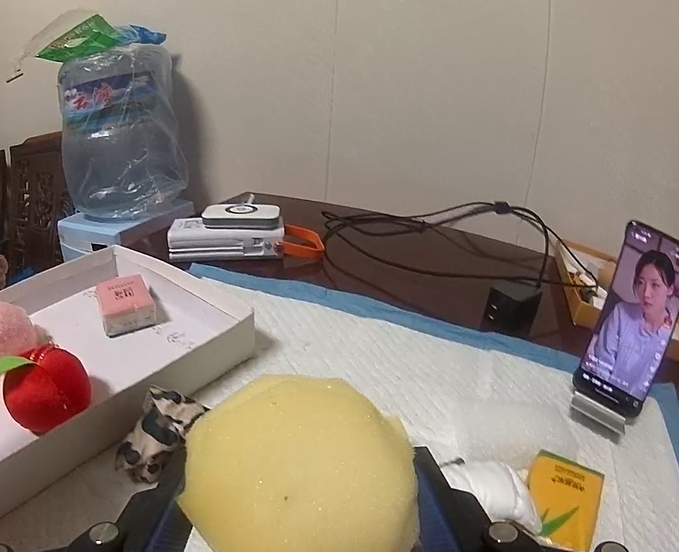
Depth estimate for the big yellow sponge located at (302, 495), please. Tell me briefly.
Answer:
About 8.3 cm from the camera.
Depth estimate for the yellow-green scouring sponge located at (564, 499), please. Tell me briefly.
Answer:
About 18.0 cm from the camera.
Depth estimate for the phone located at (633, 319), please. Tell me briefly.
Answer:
About 28.2 cm from the camera.
